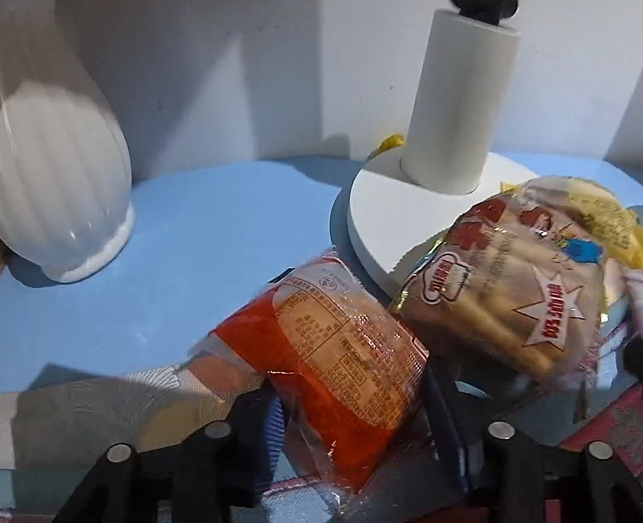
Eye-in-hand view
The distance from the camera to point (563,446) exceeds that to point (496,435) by 2.8 centimeters.
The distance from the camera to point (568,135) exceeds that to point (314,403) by 16.3 centimeters.
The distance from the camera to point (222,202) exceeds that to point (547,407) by 10.1 centimeters.
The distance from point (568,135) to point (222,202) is 31.8 centimeters.
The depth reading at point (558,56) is 19.2 centimeters.
